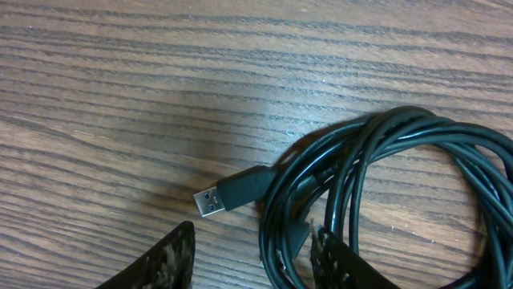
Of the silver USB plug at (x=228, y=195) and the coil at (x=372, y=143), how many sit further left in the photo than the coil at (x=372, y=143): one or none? one
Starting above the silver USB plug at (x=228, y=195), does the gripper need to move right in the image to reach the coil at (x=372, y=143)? yes
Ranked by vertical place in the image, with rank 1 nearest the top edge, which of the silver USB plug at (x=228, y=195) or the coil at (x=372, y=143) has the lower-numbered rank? the coil
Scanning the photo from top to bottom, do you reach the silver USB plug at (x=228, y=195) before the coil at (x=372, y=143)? no
